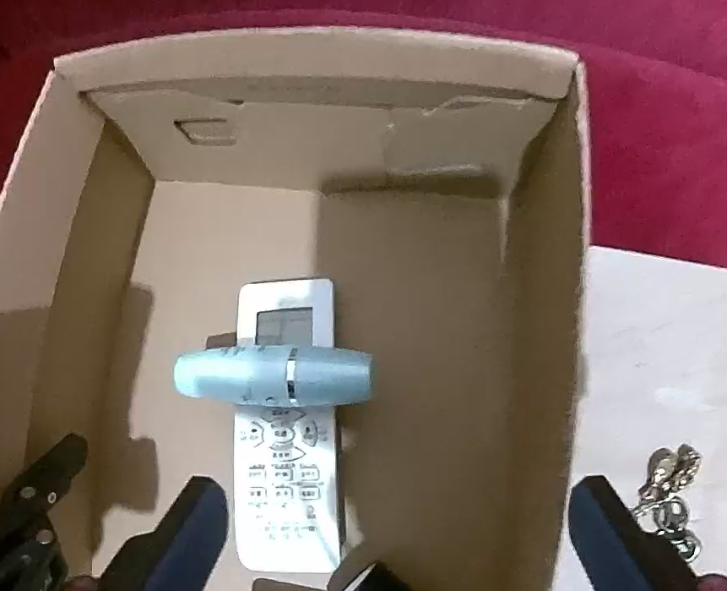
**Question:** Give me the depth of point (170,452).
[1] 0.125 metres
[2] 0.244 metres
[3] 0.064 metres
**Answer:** [2]

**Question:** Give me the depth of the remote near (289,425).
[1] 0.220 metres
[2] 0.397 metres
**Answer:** [1]

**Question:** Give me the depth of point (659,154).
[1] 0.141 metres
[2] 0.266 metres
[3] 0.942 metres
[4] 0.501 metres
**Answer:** [2]

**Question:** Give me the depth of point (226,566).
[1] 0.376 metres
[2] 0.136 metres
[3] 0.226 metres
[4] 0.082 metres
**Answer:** [3]

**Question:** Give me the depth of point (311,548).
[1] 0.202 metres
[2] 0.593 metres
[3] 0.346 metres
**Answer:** [1]

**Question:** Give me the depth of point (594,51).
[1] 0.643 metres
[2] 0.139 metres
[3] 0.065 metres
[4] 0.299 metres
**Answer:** [4]

